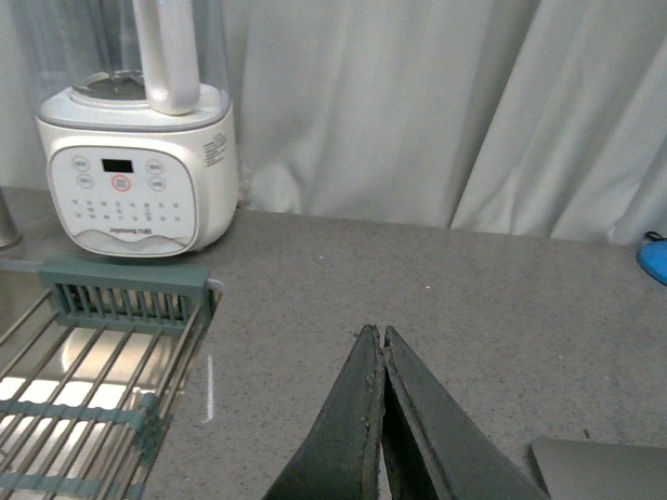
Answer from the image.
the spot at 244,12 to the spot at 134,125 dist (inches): 9
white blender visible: Yes.
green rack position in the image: 106,359
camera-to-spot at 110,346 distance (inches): 20
